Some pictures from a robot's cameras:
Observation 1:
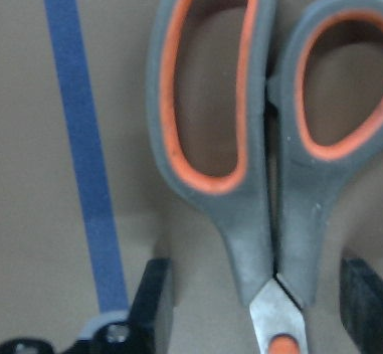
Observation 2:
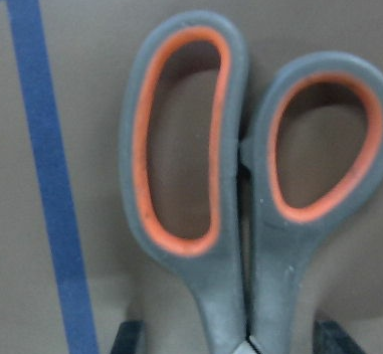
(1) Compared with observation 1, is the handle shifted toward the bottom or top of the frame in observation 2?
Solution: bottom
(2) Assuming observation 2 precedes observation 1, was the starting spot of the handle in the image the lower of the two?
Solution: yes
